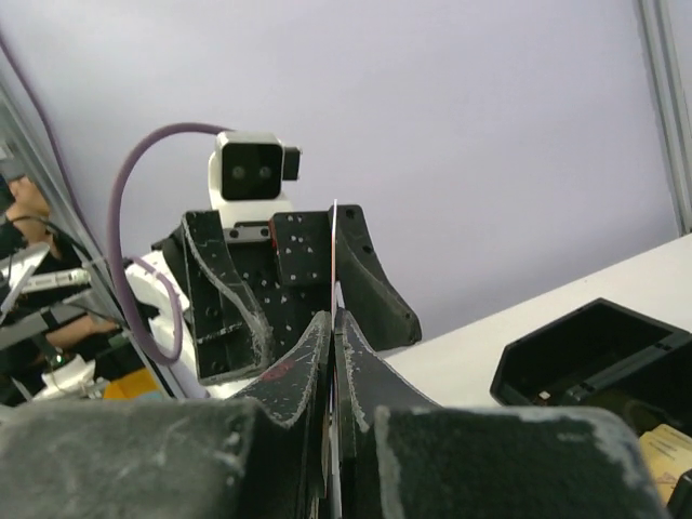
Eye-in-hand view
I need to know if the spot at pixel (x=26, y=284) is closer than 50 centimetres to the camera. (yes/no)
No
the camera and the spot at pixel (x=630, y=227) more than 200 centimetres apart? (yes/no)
No
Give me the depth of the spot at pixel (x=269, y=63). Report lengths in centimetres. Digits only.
69
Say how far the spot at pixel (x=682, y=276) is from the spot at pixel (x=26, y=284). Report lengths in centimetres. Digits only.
104
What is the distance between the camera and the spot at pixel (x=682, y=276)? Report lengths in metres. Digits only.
0.63
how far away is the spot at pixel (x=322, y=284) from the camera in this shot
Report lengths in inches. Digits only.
11
